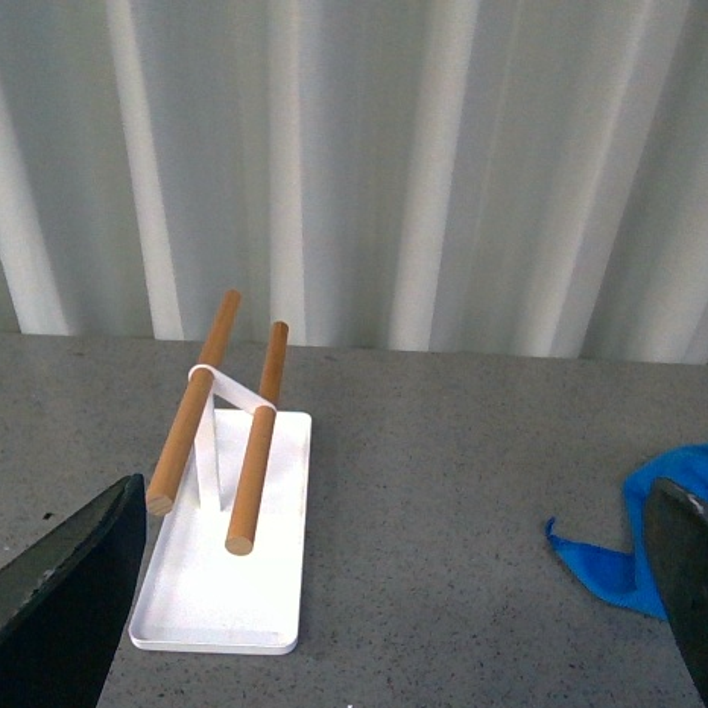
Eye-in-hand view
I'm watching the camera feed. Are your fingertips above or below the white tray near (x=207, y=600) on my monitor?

above

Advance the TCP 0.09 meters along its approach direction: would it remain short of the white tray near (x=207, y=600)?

yes

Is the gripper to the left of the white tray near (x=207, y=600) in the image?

no

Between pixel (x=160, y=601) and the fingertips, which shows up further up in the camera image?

the fingertips

